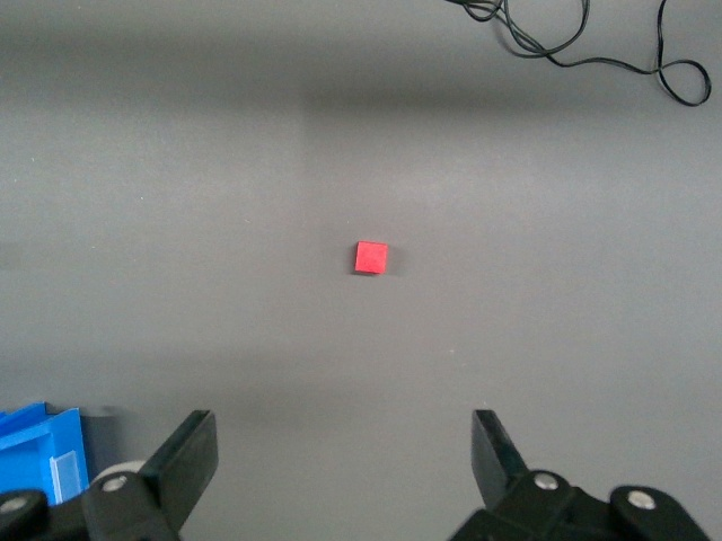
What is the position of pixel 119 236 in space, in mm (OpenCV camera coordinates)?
(-324, -48, 573)

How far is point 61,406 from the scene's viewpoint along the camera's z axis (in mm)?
598

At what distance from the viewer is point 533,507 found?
0.313 ft

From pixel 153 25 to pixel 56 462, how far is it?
1.866ft

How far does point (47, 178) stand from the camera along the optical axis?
0.565 m

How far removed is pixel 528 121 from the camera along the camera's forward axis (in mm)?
558

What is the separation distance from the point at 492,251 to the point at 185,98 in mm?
444

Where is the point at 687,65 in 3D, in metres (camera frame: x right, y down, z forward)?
(0.412, -0.263, 0.551)

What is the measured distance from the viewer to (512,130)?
56.0 centimetres

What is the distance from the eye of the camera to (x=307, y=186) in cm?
56.6

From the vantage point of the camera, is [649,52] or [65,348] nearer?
[649,52]

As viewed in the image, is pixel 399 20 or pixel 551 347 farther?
pixel 551 347

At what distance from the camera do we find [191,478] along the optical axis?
130 millimetres

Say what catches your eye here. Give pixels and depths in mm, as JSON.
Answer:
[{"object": "red cube", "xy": [371, 258], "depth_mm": 545}]

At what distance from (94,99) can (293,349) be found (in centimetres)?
41.4

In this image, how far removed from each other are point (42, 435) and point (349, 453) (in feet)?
1.270

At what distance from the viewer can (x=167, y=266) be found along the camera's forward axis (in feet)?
1.894
